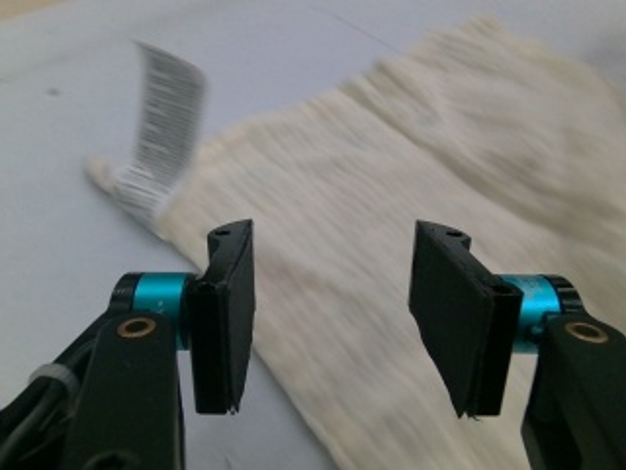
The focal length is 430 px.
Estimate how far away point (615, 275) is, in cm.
18.9
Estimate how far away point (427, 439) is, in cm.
14.4
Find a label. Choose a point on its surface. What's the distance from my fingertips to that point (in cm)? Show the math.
Where the fingertips would meet: at (329, 263), depth ≈ 11.4 cm
Label: at (161, 126), depth ≈ 18.8 cm
Ahead = object depth - fingertip depth = 18.8 - 11.4 = 7.4 cm
Right of the fingertips ≈ -6.8 cm
Down from the fingertips ≈ -5.6 cm
Distance = sqrt(ahead^2 + right^2 + down^2) = sqrt(7.4^2 + (-6.8)^2 + (-5.6)^2) = 11.5 cm
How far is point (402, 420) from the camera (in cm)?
14.7
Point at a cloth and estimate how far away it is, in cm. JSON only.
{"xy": [427, 167], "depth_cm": 22.2}
